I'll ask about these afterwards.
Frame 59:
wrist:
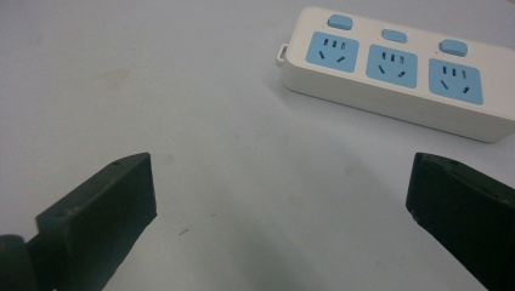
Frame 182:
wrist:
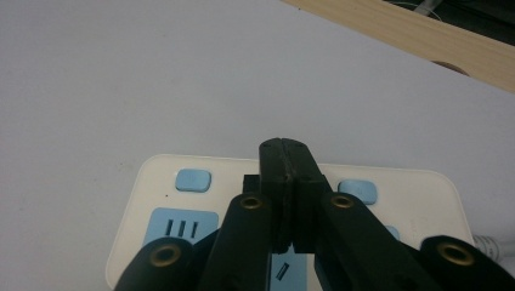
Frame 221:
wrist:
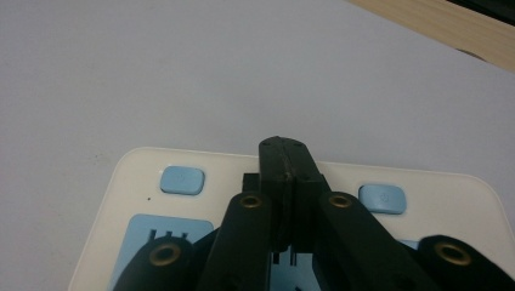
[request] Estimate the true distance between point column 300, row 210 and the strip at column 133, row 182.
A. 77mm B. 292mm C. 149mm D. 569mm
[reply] A
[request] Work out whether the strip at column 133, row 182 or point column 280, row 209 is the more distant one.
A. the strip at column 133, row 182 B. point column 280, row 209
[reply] A
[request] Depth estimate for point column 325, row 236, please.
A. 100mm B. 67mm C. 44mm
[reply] B
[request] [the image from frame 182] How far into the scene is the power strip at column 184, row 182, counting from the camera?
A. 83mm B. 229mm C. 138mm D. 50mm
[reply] C
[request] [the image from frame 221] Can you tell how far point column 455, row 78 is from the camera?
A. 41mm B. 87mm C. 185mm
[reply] C
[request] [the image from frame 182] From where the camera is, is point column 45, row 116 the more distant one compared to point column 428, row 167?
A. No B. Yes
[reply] B
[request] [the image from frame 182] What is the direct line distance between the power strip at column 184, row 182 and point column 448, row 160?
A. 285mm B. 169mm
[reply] B
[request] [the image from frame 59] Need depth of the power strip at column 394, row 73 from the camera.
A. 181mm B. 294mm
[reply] A
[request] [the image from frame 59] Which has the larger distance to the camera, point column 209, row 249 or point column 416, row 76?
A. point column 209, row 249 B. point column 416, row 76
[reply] B
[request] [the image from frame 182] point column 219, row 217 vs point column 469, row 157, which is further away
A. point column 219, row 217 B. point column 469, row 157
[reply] B
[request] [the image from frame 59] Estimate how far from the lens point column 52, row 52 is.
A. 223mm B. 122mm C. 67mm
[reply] A
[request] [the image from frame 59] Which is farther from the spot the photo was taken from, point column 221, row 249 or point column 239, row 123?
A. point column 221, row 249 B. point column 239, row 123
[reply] B
